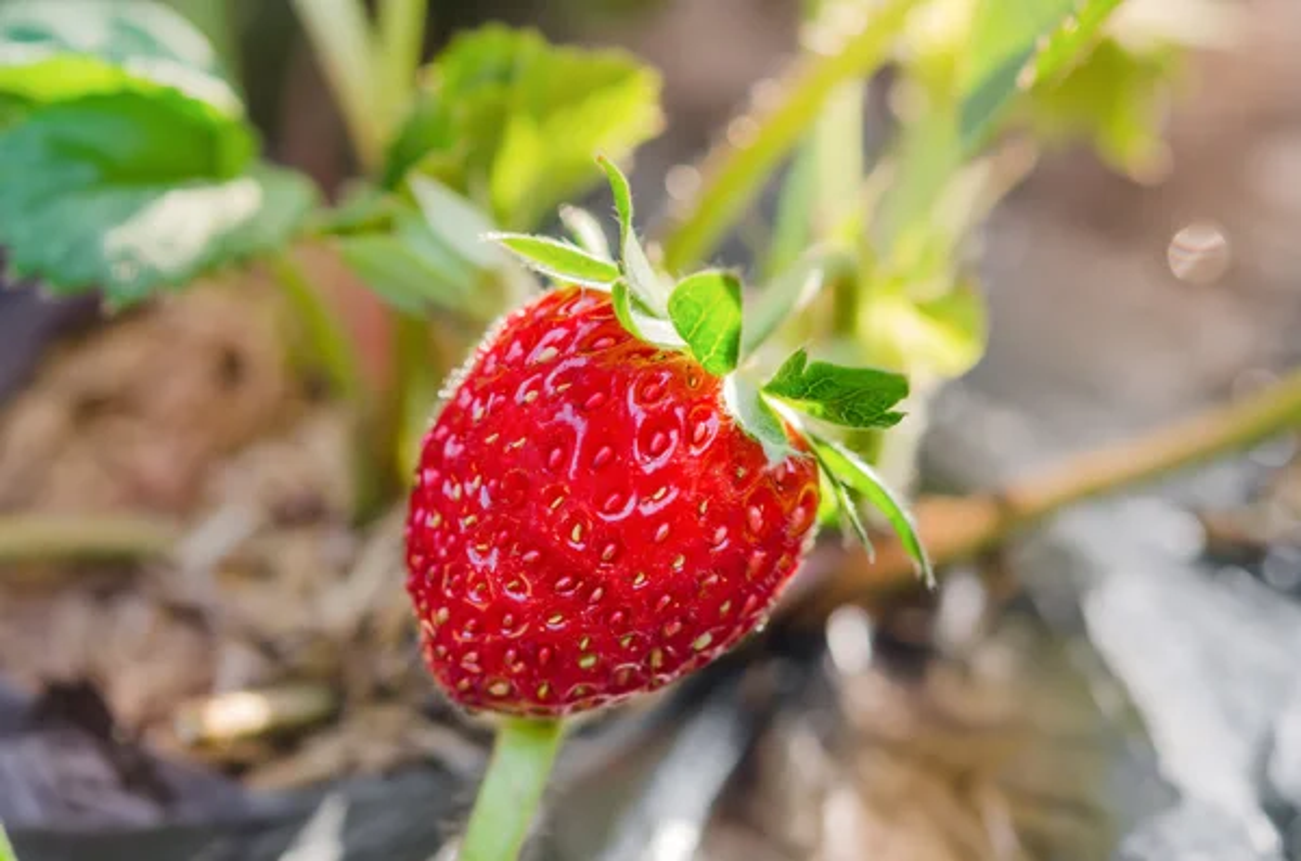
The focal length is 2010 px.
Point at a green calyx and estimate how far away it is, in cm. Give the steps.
Position in the image: (736, 345)
Edges: (562, 215), (931, 575)
Size in the image = √((931 - 562)² + (575 - 215)²) = 516 px
Physical size ≈ 3.7 cm
Distance = focal length · physical size / size in the image = 2010 · 3.7 / 516 = 14.4 cm
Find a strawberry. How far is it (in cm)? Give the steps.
Position in the image: (625, 480)
Edges: (439, 679), (812, 272)
Size in the image = √((812 - 439)² + (679 - 272)²) = 552 px
Physical size ≈ 4.1 cm
Distance = focal length · physical size / size in the image = 2010 · 4.1 / 552 = 14.9 cm
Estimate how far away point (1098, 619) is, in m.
0.218
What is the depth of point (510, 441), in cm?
14.9
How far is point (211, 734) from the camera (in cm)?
18.7
